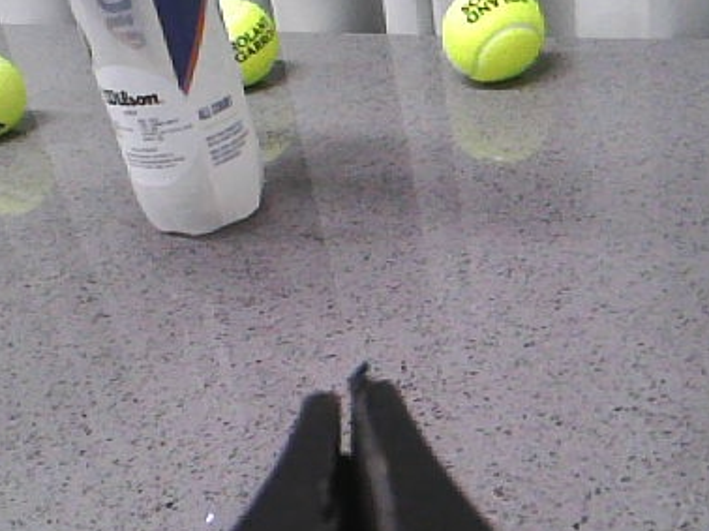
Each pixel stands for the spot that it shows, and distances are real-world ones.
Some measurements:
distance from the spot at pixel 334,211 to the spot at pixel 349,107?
From the spot at pixel 334,211 to the spot at pixel 349,107 it is 14.9 cm.

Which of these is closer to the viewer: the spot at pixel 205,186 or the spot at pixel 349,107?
Depth-wise, of the spot at pixel 205,186 and the spot at pixel 349,107, the nearer is the spot at pixel 205,186.

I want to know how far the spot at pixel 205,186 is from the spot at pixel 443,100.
The direct distance between the spot at pixel 205,186 and the spot at pixel 443,100 works out to 20.9 cm.

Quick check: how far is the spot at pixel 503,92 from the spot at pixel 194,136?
The estimated distance from the spot at pixel 194,136 to the spot at pixel 503,92 is 24.1 cm.

